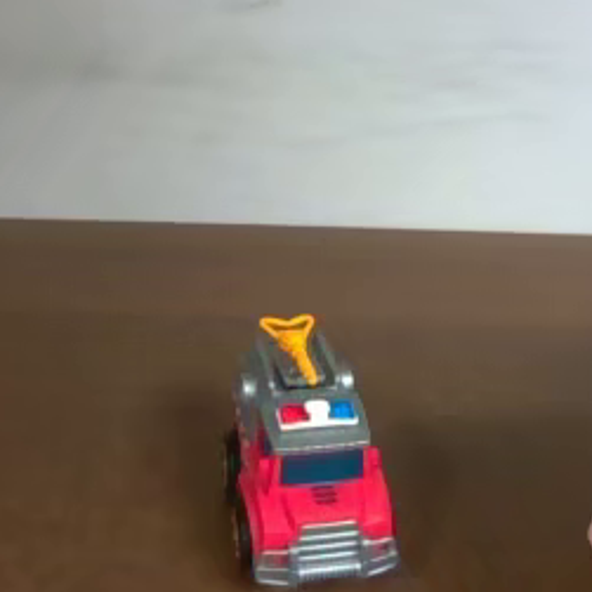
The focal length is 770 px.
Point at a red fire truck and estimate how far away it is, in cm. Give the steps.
Pixel: (305, 479)
Opposite edges: (277, 319), (321, 579)
Apparent size = √((321 − 277)² + (579 − 319)²) = 264 px
Physical size ≈ 11.2 cm
Distance = focal length × physical size / apparent size = 770 × 11.2 / 264 = 32.7 cm
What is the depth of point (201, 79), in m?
0.57
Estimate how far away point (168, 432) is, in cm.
39.0
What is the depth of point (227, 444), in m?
0.35
